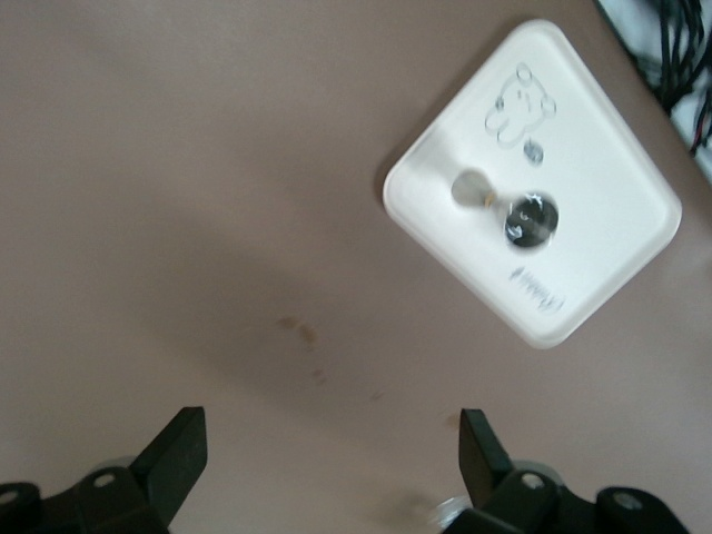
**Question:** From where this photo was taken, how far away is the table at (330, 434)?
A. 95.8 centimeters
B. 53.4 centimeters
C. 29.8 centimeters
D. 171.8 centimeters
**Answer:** B

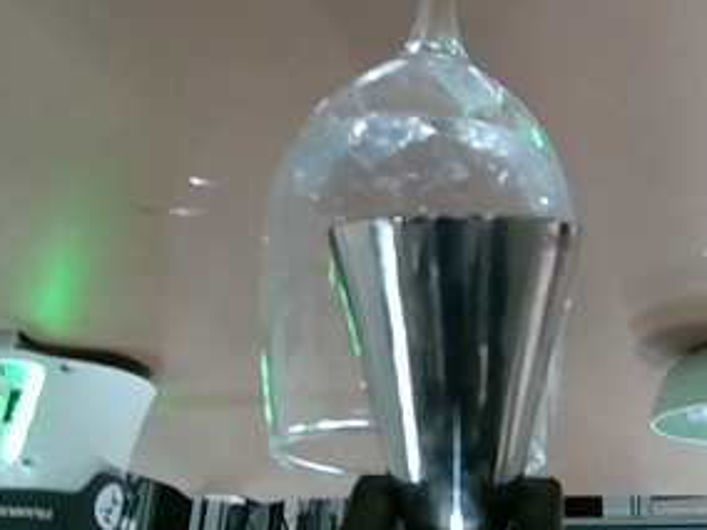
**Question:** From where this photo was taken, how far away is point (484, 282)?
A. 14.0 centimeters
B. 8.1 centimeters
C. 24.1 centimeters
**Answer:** A

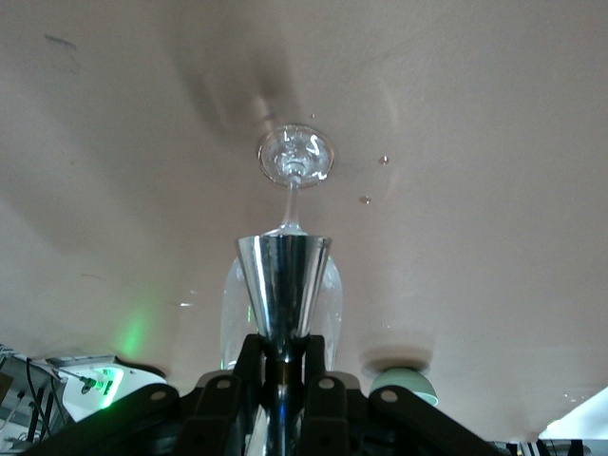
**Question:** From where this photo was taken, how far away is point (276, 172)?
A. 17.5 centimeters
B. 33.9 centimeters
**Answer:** B

